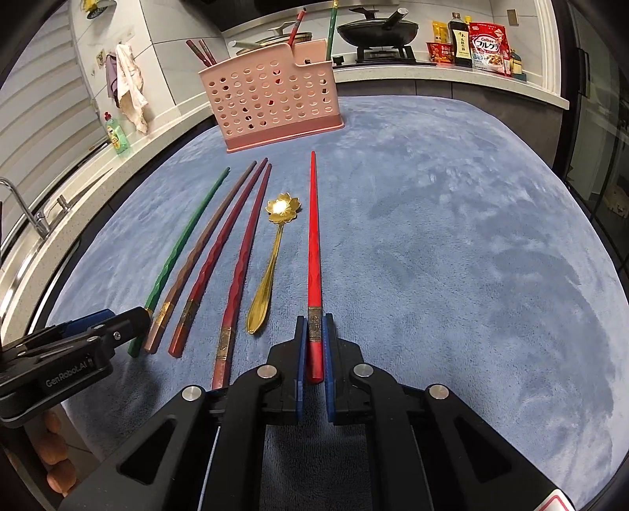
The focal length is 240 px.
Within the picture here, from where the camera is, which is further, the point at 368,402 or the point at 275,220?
the point at 275,220

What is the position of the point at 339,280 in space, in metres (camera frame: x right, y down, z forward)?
(0.013, 0.009, 0.142)

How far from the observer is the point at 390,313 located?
12.1cm

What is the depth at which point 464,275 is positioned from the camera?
0.12 metres

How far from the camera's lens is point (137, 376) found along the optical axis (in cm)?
11.9

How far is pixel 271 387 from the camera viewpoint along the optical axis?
0.07 meters

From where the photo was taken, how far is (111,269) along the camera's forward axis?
0.21m

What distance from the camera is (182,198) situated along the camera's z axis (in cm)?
26.3

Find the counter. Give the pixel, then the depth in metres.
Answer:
[452,75], 0.467 metres

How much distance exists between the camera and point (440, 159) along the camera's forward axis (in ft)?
0.69

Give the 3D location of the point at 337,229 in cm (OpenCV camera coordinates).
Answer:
(1.5, -2.5, 17.0)

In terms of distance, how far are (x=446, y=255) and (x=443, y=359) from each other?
66 mm

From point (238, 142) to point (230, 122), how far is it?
36 mm

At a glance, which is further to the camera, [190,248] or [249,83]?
[249,83]

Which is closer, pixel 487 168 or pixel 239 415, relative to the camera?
pixel 239 415

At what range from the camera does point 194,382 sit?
114mm

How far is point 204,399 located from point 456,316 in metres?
0.12

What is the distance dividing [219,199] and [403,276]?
0.20 meters
